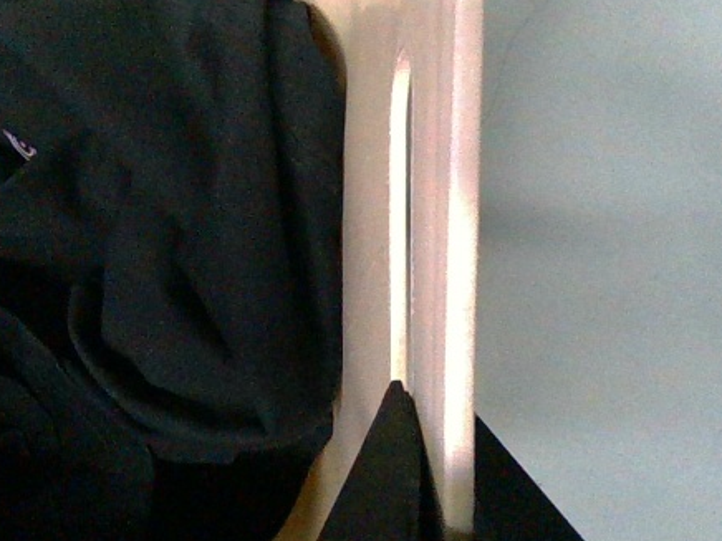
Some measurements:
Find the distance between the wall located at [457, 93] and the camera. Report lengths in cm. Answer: 6.7
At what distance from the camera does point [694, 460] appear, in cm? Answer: 33.1
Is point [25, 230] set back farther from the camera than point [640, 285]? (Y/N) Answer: N
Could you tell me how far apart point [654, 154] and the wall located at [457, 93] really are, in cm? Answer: 28.9
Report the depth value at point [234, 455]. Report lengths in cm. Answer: 22.8
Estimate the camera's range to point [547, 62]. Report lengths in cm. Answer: 31.3
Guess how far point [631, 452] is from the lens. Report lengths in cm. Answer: 32.8
